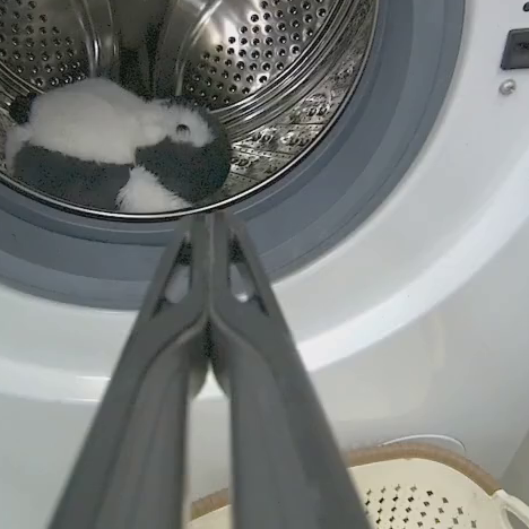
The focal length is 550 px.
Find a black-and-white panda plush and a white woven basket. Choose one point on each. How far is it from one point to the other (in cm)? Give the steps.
Black-and-white panda plush: pixel (120, 152), depth ≈ 50.1 cm
White woven basket: pixel (436, 504), depth ≈ 46.7 cm
Gap across the image ≈ 41.1 cm
Depth gap = 50.1 − 46.7 = 3.4 cm
Total distance = √(gap across the image² + depth gap²) = √(41.1² + 3.4²) = 41.2 cm
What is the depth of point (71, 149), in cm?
49.5
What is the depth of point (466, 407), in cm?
45.1
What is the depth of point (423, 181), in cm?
33.8
